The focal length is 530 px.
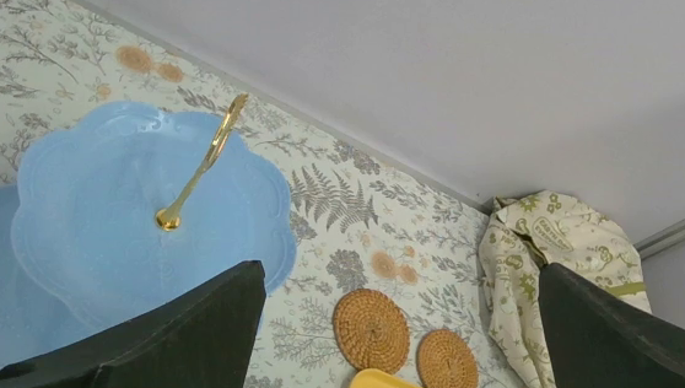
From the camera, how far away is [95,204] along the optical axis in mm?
313

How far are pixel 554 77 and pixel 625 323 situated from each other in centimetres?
66.8

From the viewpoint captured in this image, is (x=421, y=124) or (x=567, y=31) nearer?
(x=567, y=31)

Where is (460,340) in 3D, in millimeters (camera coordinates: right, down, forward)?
(159, 196, 689)

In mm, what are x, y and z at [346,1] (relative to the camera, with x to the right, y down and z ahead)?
(7, -228, 634)

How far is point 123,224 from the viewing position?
1.037 ft

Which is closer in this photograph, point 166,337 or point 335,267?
point 166,337

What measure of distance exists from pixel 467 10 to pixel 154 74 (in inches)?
14.91

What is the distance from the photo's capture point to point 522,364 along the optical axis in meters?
0.682

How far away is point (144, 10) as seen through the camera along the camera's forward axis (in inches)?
26.48

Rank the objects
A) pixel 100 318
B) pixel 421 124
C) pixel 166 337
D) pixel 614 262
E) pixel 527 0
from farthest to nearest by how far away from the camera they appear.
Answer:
pixel 614 262 → pixel 421 124 → pixel 527 0 → pixel 100 318 → pixel 166 337

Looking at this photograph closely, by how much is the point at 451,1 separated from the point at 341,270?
34.7 centimetres

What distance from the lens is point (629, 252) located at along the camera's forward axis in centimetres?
85.2

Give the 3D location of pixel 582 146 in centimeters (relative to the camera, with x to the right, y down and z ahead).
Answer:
(37.4, -7.4, 78.2)

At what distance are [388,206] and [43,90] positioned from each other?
42.7 cm

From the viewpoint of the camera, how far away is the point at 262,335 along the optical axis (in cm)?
54.9

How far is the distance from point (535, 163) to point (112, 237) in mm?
678

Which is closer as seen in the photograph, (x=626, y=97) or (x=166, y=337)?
(x=166, y=337)

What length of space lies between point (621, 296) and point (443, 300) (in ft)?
1.067

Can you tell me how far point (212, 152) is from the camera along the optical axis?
0.968 ft

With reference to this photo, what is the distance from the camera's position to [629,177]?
82.6 cm

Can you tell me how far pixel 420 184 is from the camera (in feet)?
2.706

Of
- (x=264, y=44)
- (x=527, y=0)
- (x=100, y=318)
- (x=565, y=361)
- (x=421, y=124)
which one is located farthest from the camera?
(x=421, y=124)
